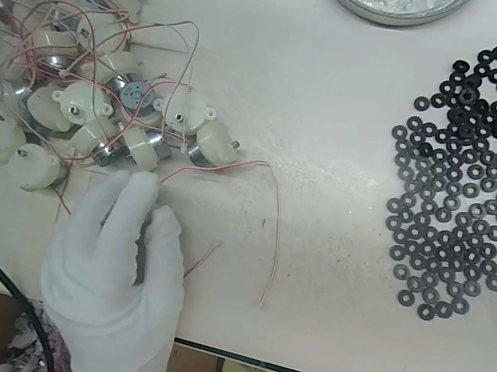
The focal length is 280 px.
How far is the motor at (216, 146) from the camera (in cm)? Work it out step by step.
Endpoints: (188, 145), (239, 145)
Real size: about 3.7 cm
Apparent size = 239 - 188 = 51 px
Depth = focal length * real size / apparent size = 280 * 3.7 / 51 = 20.3 cm
